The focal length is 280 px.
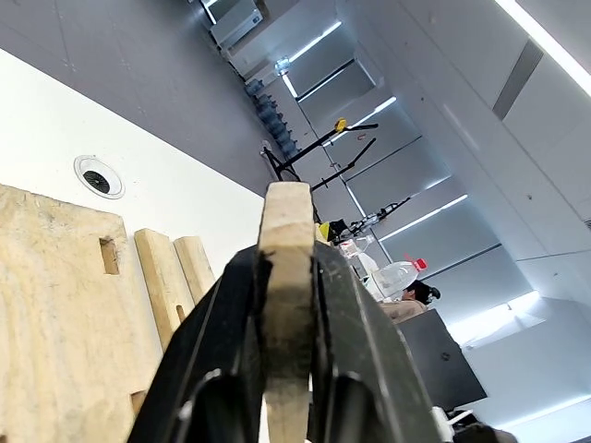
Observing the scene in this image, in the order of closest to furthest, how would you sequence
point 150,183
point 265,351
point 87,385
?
point 265,351 → point 87,385 → point 150,183

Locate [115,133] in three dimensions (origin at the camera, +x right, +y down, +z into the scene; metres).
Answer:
(-0.250, -0.143, 0.387)

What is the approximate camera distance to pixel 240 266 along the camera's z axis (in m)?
0.074

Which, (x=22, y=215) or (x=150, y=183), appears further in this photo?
(x=150, y=183)

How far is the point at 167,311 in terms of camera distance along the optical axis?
11.28 inches

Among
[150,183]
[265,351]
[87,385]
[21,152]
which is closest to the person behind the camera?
[265,351]

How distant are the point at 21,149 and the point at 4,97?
0.203 ft

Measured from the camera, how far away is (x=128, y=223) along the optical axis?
12.92 inches

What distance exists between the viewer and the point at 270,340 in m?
0.069

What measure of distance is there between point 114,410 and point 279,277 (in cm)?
21.1

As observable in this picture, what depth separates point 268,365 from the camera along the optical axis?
0.073m

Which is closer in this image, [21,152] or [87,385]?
[87,385]

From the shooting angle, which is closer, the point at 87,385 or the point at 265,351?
the point at 265,351

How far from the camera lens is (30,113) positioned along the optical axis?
11.11 inches

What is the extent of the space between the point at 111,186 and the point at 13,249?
0.159 meters

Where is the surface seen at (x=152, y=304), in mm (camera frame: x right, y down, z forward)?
(-151, 71, 294)

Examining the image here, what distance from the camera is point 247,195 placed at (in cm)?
74.0

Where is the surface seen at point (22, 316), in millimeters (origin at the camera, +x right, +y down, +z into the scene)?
(-173, 50, 175)

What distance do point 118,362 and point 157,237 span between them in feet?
0.493

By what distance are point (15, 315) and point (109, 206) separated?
0.169m

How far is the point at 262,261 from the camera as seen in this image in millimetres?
64

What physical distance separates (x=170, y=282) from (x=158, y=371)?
27.7 cm

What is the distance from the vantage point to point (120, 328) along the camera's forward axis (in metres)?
0.229
